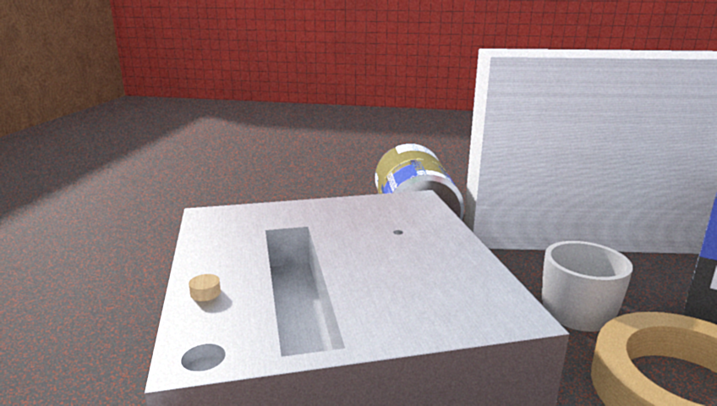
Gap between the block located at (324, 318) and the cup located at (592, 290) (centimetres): 5 centimetres
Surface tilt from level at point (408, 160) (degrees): 15 deg
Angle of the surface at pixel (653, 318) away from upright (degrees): 90 deg
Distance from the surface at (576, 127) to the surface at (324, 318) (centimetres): 28 centimetres
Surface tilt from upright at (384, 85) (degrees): 0 deg
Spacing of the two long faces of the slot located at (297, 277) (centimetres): 3 centimetres
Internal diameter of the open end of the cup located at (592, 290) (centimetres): 5 centimetres
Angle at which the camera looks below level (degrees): 22 deg
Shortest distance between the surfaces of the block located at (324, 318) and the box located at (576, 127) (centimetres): 5 centimetres
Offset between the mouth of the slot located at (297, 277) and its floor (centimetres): 3 centimetres
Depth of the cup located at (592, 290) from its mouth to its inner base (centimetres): 4 centimetres
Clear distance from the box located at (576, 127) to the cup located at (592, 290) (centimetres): 7 centimetres
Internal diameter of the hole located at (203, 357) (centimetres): 2 centimetres
